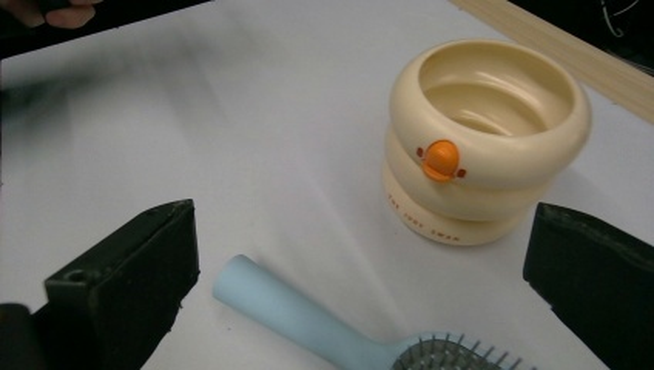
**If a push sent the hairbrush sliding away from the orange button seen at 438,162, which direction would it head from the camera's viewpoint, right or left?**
left

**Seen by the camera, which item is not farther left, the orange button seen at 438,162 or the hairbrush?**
the orange button

